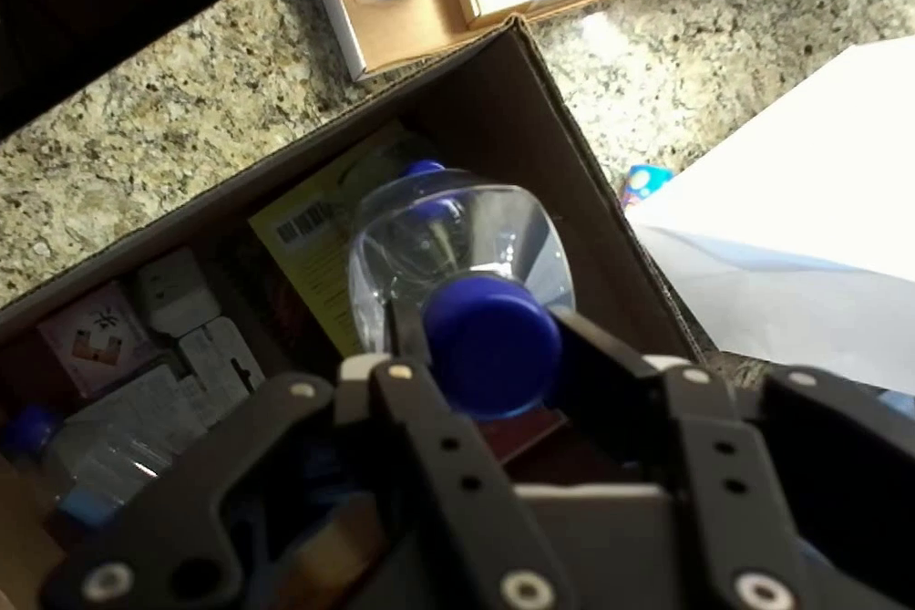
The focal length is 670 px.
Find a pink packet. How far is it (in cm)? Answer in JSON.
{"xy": [97, 342], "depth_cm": 46.5}
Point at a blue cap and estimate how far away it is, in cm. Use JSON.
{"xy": [491, 346], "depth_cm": 15.5}
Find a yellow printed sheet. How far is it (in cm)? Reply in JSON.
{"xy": [313, 253], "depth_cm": 50.9}
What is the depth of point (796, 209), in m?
0.41
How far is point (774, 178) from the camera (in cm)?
45.6
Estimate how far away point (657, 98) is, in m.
0.60
